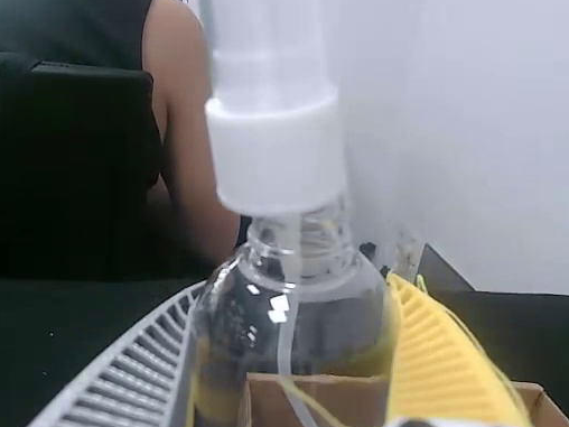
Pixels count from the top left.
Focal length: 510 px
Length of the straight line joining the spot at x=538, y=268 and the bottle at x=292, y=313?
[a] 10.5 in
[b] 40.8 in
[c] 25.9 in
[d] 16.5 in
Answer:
b
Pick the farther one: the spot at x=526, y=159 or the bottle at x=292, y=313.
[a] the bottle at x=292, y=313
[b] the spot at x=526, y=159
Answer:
b
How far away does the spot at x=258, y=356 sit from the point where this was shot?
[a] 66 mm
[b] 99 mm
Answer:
b
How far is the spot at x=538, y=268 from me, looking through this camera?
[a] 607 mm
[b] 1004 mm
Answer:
b
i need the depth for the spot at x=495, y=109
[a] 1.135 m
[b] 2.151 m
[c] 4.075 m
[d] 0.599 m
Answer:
a
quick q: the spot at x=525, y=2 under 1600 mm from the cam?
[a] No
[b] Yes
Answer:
b
